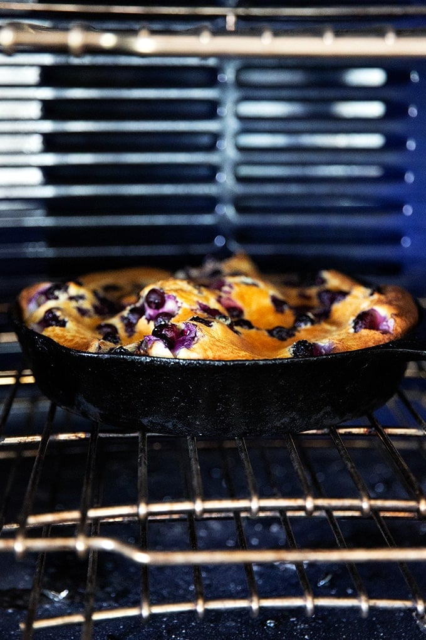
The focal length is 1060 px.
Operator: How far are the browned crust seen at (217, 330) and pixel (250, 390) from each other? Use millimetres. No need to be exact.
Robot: 50 mm
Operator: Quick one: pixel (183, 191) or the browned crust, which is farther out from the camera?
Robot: pixel (183, 191)
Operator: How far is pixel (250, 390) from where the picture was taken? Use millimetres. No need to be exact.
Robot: 571 mm
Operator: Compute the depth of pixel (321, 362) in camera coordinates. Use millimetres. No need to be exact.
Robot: 567 mm
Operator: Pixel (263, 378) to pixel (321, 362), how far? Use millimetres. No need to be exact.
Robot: 32 mm
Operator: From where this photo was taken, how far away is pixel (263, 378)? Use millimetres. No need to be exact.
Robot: 567 mm
